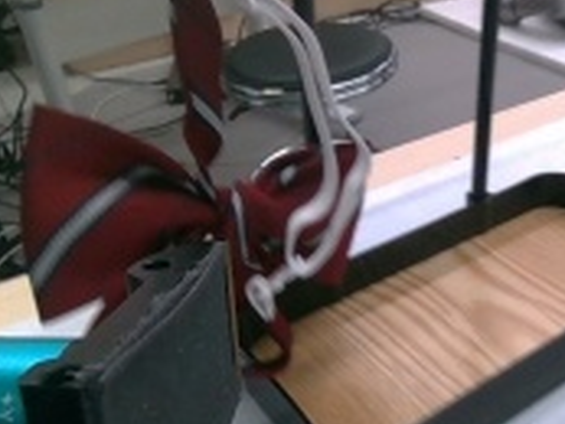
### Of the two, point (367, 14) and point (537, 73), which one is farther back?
Point (367, 14)

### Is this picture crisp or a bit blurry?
A bit blurry

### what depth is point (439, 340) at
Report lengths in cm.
Roughly 29.5cm

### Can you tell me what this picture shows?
A dark red bow tie with grey and black stripes is near a dark gripper, beside a wood-grain surface with a black frame, with a round black stool in the background.

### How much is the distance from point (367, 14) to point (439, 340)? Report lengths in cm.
Roughly 276.2cm

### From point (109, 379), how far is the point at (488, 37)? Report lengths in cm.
Roughly 27.5cm

